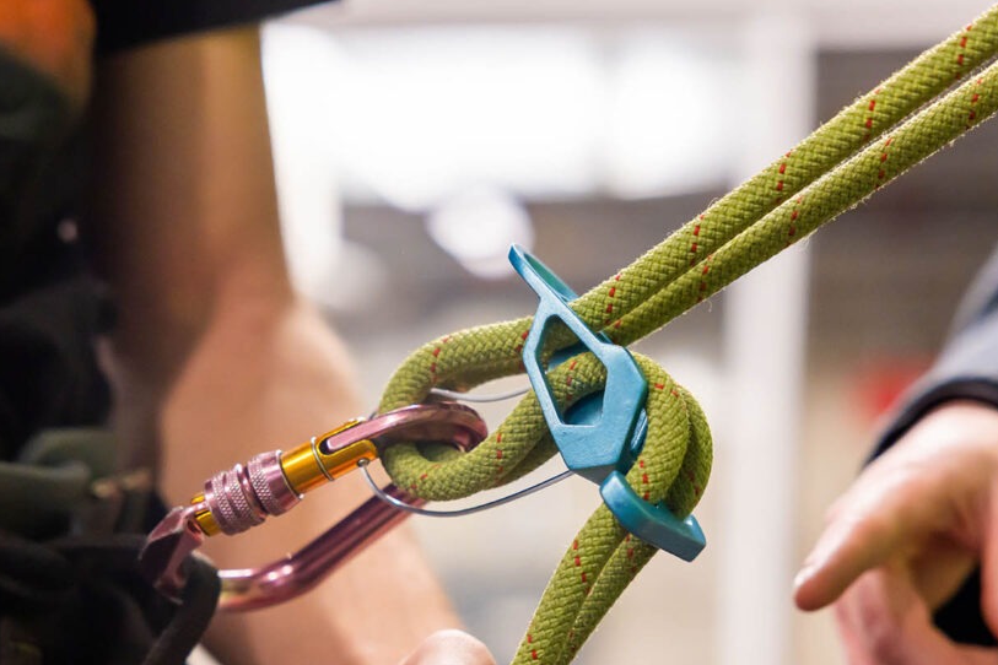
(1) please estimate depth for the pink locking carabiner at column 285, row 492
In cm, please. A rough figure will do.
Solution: The pink locking carabiner at column 285, row 492 lies at roughly 52 cm from the camera.
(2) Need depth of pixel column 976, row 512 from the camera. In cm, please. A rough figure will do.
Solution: From where the picture was taken, pixel column 976, row 512 is about 75 cm away.
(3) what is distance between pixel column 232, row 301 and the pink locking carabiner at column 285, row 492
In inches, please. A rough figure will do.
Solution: The segment joining pixel column 232, row 301 and the pink locking carabiner at column 285, row 492 has a length of 7 in.
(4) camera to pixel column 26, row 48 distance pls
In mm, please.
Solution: From the viewpoint of this photo, pixel column 26, row 48 is 587 mm away.
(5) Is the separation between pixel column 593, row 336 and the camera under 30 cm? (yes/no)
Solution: No
